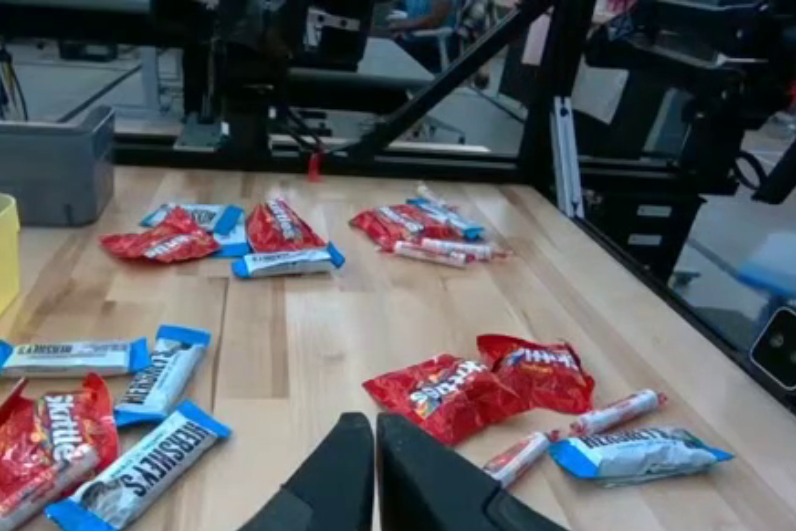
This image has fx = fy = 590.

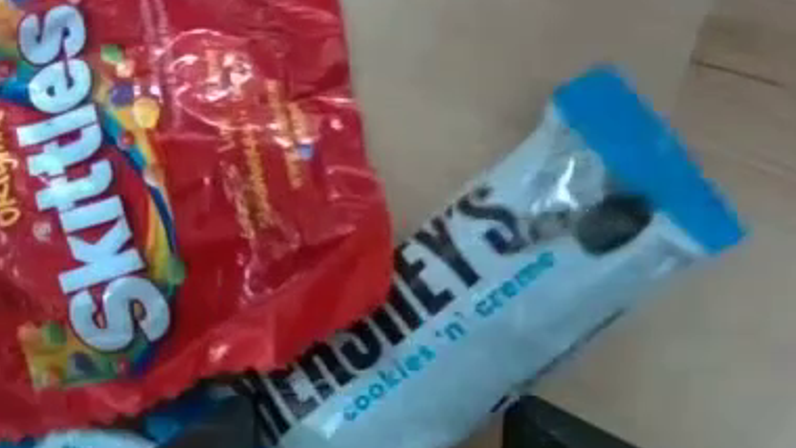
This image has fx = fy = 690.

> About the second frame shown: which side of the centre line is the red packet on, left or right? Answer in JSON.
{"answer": "left"}
